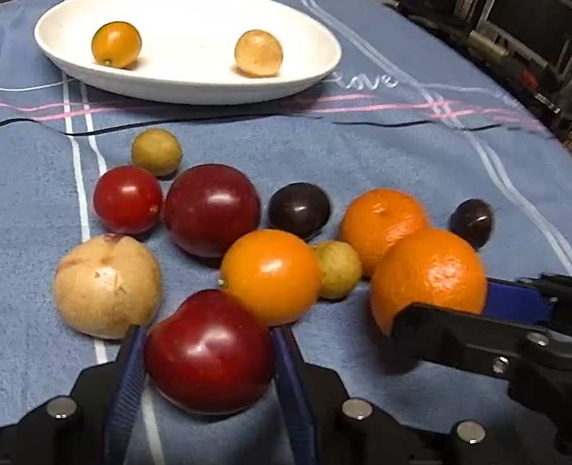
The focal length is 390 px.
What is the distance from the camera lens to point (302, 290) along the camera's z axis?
0.145 meters

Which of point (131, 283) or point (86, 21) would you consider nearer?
point (131, 283)

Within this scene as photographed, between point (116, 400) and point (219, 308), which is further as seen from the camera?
point (219, 308)

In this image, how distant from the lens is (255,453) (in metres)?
0.120

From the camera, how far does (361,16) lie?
491mm

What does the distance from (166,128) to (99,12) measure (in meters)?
0.197

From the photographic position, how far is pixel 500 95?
0.444 m

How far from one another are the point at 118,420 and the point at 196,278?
9.1cm

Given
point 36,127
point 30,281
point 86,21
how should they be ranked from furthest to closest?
point 86,21 > point 36,127 > point 30,281

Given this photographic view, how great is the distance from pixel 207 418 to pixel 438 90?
378 mm

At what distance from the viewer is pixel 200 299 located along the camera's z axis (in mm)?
118

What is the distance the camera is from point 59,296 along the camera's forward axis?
120 mm

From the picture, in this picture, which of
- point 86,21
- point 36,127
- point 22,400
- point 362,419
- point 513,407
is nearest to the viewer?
point 362,419

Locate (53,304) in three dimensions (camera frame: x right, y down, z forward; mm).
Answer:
(-92, 30, 135)

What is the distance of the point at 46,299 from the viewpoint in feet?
0.442

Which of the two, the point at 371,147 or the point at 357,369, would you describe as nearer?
the point at 357,369

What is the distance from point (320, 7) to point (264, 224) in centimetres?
41.2

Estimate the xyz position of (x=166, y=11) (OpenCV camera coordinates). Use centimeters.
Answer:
(-11.3, -23.1, 34.5)

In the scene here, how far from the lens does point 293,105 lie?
0.288 metres

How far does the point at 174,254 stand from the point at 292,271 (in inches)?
2.30

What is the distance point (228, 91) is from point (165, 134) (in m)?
0.053

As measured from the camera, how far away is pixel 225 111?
0.820 feet

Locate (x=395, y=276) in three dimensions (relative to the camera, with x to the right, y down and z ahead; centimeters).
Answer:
(3.9, 1.5, 13.4)
